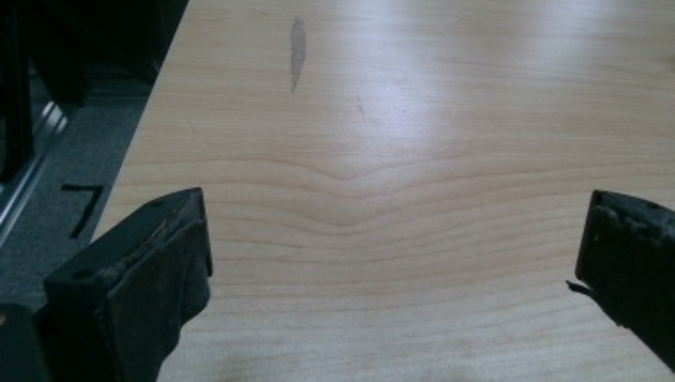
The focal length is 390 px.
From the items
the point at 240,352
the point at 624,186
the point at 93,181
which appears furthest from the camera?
the point at 93,181

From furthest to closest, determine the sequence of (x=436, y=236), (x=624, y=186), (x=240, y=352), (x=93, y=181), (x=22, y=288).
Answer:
(x=93, y=181), (x=22, y=288), (x=624, y=186), (x=436, y=236), (x=240, y=352)

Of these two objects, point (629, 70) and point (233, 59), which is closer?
point (233, 59)

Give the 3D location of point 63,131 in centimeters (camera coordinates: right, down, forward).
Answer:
(-80.9, -17.6, 117.5)

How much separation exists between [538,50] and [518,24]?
4.2 cm

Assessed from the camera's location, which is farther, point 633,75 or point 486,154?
point 633,75

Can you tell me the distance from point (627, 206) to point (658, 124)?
0.638 feet

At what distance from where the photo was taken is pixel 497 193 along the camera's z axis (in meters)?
0.168

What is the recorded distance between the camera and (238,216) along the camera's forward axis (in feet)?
0.491

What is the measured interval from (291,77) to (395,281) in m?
0.134

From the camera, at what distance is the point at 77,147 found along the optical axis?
1.139m

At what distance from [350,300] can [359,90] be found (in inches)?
4.96

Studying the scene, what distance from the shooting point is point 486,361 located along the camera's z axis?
118mm

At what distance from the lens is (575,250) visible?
15.0 centimetres

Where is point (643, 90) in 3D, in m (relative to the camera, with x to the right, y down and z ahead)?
(0.199, -0.066, 0.242)

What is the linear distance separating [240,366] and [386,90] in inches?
6.29

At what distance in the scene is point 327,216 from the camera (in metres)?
0.153

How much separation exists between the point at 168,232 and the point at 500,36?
0.913 feet

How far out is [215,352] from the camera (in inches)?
4.52

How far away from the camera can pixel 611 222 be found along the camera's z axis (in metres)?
0.078

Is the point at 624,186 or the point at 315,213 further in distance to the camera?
the point at 624,186

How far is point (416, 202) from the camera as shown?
0.161 m

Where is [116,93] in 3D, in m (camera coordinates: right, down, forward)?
(-0.733, -0.324, 1.322)
